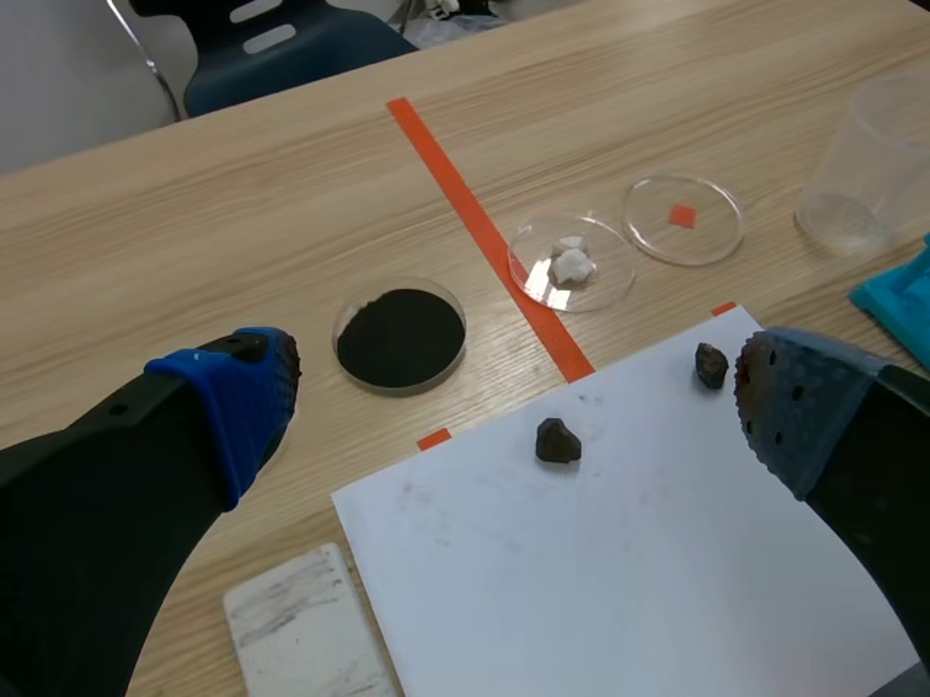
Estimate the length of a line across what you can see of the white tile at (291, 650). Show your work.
Physical size ~ 6.3 cm
Edges: (241, 672), (368, 617)
Size in the image = sqrt((368 - 241)**2 + (672 - 617)**2) = 138 px
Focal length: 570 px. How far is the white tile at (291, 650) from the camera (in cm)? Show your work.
Depth = focal length * physical size / size in the image = 570 * 6.3 / 138 = 26.0 cm
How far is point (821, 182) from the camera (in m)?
0.396
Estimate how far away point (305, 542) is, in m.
0.311
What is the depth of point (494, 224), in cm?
43.2
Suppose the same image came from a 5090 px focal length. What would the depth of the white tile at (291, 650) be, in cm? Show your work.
Depth = focal length * physical size / size in the image = 5090 * 6.3 / 138 = 232.4 cm
